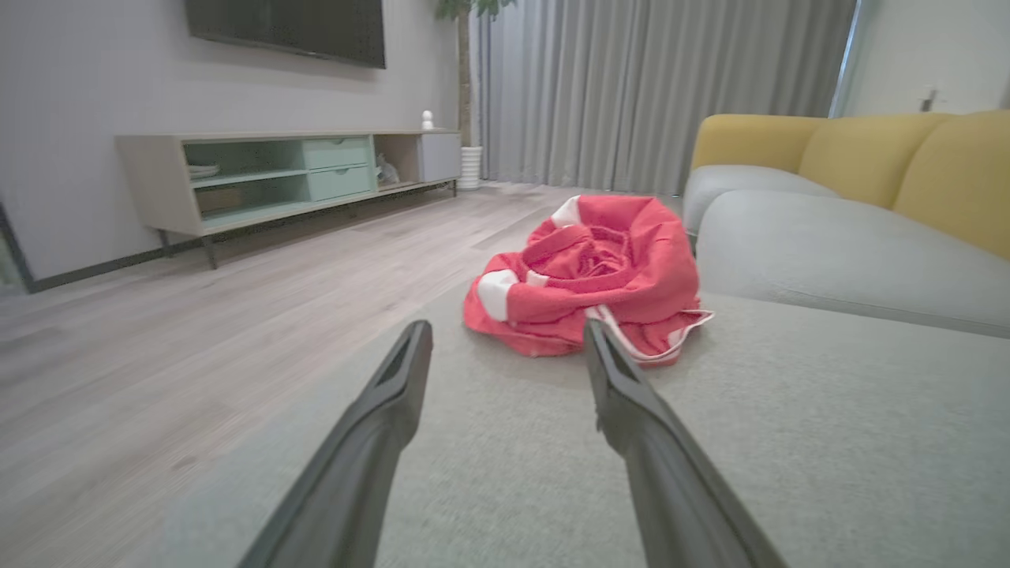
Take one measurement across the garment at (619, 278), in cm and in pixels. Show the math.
Physical size ≈ 19.0 cm
Opposite edges: (485, 267), (698, 285)
Size in the image = √((698 - 485)² + (285 - 267)²) = 214 px
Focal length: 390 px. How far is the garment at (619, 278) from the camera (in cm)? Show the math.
Distance from the camera = focal length · physical size / size in the image = 390 · 19.0 / 214 = 34.6 cm
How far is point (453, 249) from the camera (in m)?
1.833
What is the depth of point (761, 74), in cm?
289.5
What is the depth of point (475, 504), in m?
0.208
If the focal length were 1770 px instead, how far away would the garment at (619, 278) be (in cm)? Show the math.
Distance from the camera = focal length · physical size / size in the image = 1770 · 19.0 / 214 = 157.1 cm
